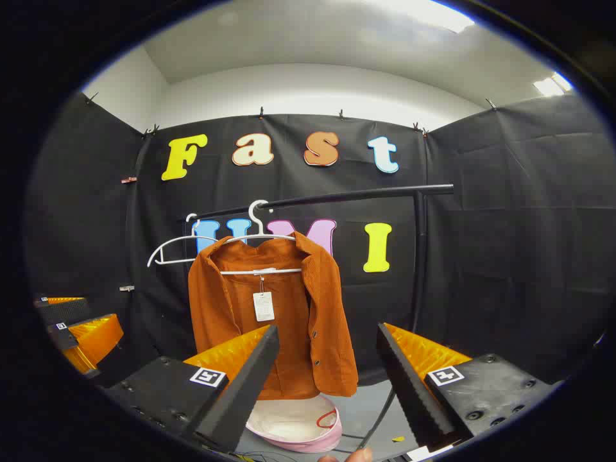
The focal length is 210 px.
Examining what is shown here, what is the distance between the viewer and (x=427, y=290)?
101.6cm

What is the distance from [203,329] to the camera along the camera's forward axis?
16.89 inches

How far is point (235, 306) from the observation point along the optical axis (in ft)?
1.600

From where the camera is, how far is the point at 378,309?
1.037 m

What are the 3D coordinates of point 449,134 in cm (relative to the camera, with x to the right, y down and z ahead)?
(90.5, -73.9, 97.3)

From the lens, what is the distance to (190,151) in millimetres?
977

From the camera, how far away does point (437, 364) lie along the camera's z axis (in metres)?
0.068

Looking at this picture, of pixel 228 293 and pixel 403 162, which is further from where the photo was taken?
pixel 403 162

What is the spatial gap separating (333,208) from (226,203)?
0.553m

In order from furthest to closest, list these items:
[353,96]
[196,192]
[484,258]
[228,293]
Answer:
[353,96] → [196,192] → [484,258] → [228,293]

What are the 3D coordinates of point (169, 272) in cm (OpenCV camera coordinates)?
(-76.7, 24.7, 92.5)

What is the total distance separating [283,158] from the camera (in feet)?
3.466

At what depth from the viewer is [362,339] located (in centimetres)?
101.9

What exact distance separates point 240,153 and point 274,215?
1.504ft

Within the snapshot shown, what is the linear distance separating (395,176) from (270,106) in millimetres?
956

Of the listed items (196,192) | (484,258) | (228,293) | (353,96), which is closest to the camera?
(228,293)

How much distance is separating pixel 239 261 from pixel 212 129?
3.317 ft

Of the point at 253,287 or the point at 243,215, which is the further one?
the point at 243,215

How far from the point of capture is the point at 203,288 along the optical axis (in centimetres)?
43.5

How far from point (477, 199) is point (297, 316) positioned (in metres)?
1.066

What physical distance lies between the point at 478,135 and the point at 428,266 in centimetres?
95.5

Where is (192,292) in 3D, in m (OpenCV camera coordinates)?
(-0.291, 0.169, 0.432)
